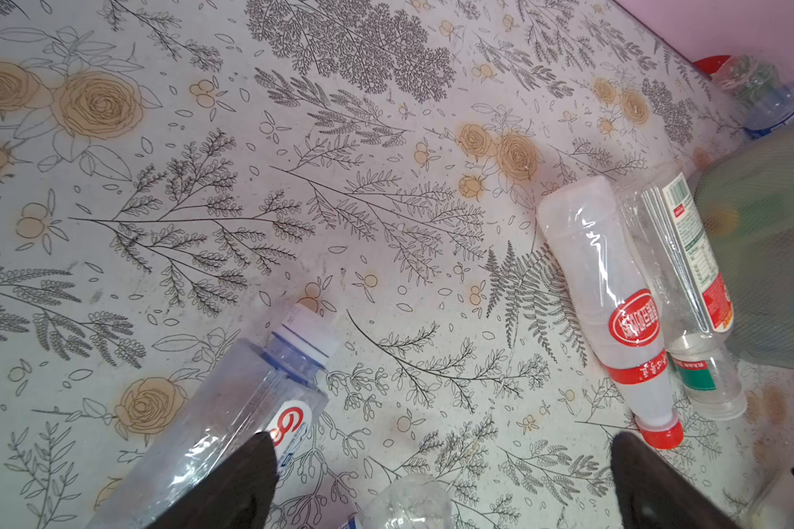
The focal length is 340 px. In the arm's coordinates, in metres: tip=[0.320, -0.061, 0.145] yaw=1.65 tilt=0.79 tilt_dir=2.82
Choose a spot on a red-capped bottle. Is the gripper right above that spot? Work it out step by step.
Red-capped bottle: at (626, 314)
Going straight down, the gripper lands at: (363, 395)
Error right in the image ≈ 0.171 m
Error up in the image ≈ 0.047 m
Image right, in the arm's axes = (cos(yaw), sin(yaw)) = (cos(1.65), sin(1.65)) = (-0.079, 0.997)
Image up, in the arm's axes = (-sin(yaw), cos(yaw)) = (-0.997, -0.079)
Move = error right * image right + error up * image up = 0.171 * (-0.079, 0.997) + 0.047 * (-0.997, -0.079) = (-0.060, 0.167) m
New position = tip + move = (0.320, -0.061) + (-0.060, 0.167) = (0.260, 0.106) m
Distance to move = sqrt((-0.060)^2 + 0.167^2) = 0.177 m
Lined up (within 0.02 m)? 0.177 >= 0.02, so no
